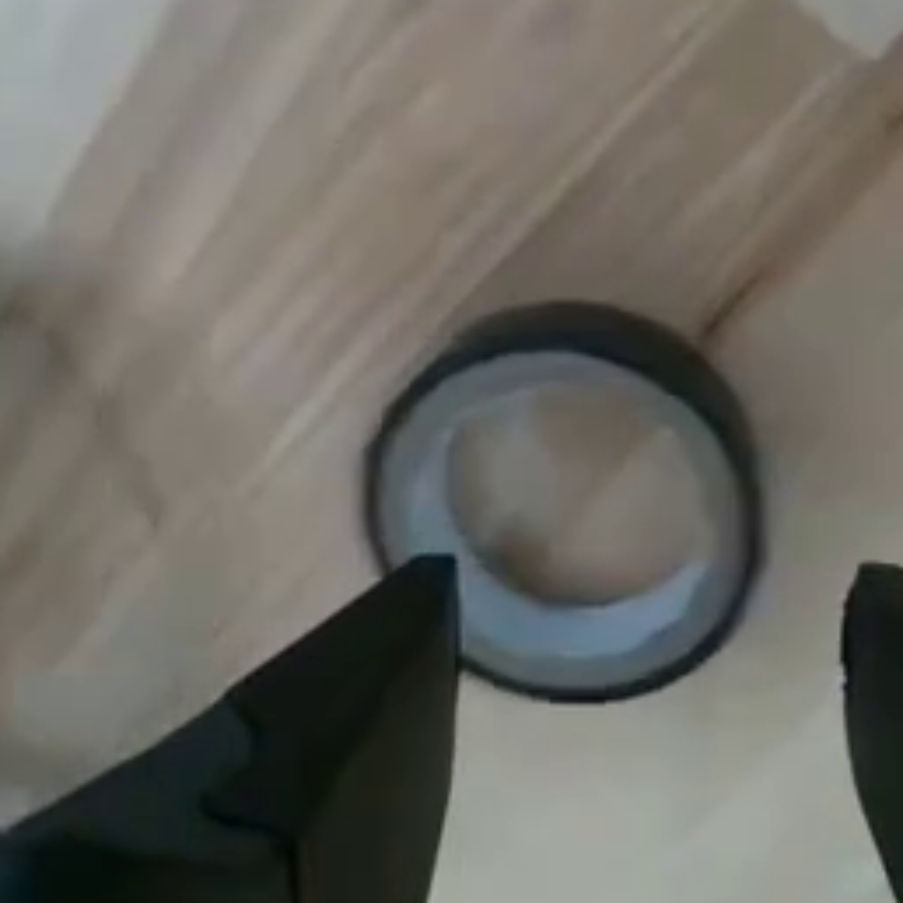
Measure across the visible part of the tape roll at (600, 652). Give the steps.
Physical size ~ 4.4 cm
Edge pixels: (449, 347), (706, 657)
Size in pixels = sqrt((706 - 449)**2 + (657 - 347)**2) = 403 px
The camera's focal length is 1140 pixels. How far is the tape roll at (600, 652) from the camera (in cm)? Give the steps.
Distance = focal length * physical size / size in pixels = 1140 * 4.4 / 403 = 12.4 cm
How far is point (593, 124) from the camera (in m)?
0.12
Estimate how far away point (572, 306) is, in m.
0.12
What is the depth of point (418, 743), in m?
0.08
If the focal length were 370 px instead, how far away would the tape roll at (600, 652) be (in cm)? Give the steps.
Distance = focal length * physical size / size in pixels = 370 * 4.4 / 403 = 4.0 cm
